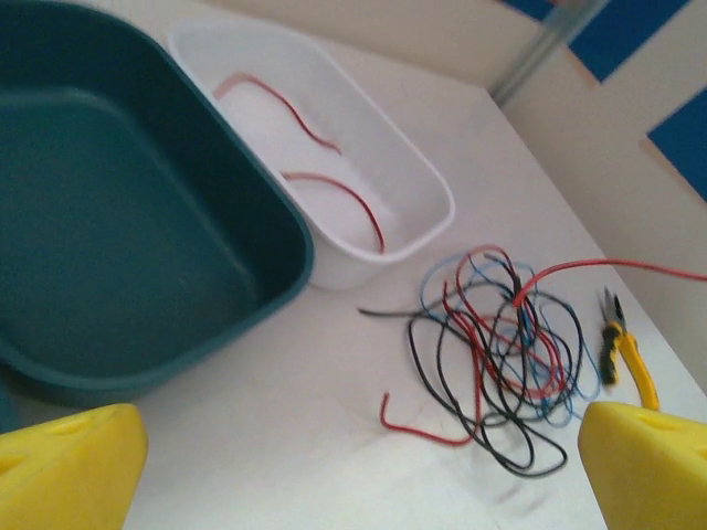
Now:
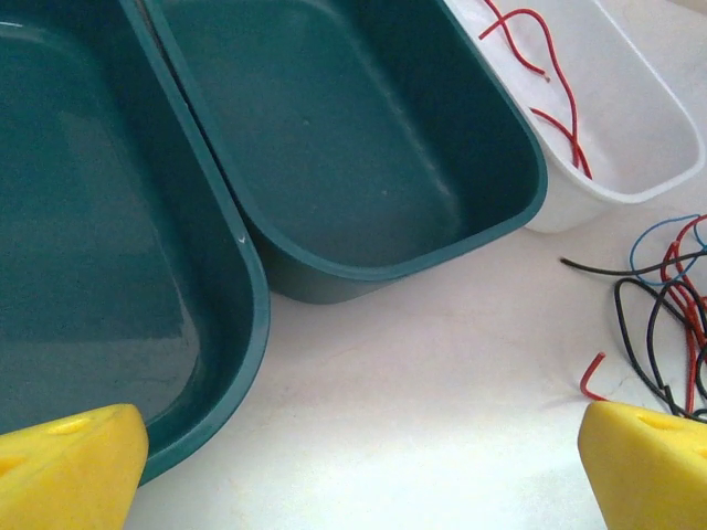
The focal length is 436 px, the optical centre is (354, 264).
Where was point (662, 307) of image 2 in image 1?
[449, 334]
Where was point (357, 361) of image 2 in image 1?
[161, 453]
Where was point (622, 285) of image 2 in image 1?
[414, 322]
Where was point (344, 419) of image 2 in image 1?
[149, 515]
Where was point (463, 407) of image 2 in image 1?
[274, 470]
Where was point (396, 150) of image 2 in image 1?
[191, 238]
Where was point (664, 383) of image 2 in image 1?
[455, 400]
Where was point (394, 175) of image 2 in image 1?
[191, 262]
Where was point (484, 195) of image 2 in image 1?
[273, 271]
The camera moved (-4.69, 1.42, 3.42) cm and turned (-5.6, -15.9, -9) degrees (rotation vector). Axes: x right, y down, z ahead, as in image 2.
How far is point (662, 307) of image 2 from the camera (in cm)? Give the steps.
In image 1: (449, 334)
Lens distortion: small
With the camera's turn undone = (449, 334) rotated by (5.6, 15.9, 9) degrees = (574, 321)
Parallax in x = 574 - 662 = -88 px
Pixels from centre = 574 - 354 = 220 px
Depth = (focal length * move right - pixels from centre * move ahead) / parallax = (436 * (-4.69) - 220 * 3.42) / (-88) = (-2044.84 - 752.4) / (-88) = -2797.24 / (-88) = 31.8 cm
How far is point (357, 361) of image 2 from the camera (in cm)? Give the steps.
In image 1: (161, 453)
Lens distortion: small
With the camera's turn undone = (161, 453) rotated by (5.6, 15.9, 9) degrees = (276, 372)
Parallax in x = 276 - 357 = -81 px
Pixels from centre = 276 - 354 = -78 px
Depth = (focal length * move right - pixels from centre * move ahead) / parallax = (436 * (-4.69) - (-78) * 3.42) / (-81) = (-2044.84 - (-266.76)) / (-81) = -1778.08 / (-81) = 22.0 cm
